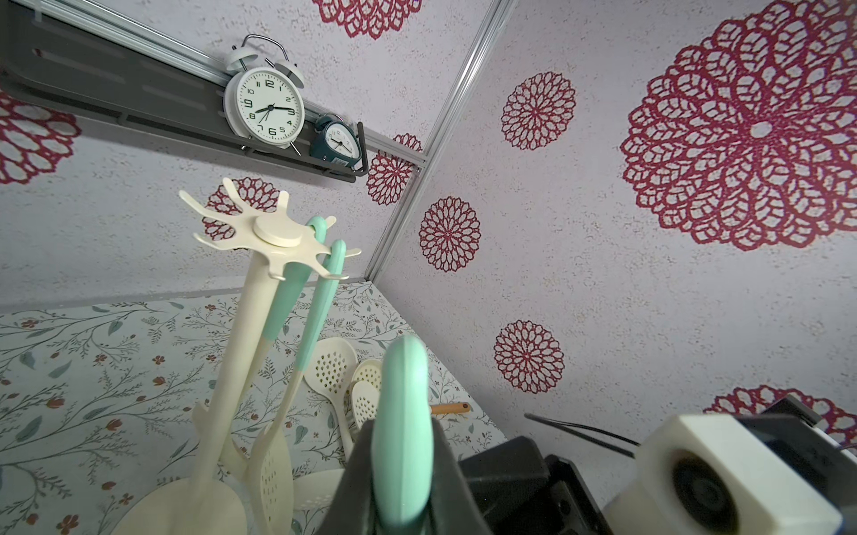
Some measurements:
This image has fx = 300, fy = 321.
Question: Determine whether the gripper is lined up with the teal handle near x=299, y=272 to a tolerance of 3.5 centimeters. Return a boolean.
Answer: False

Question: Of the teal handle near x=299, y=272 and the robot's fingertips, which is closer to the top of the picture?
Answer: The teal handle near x=299, y=272

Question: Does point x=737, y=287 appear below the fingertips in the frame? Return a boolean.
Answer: False

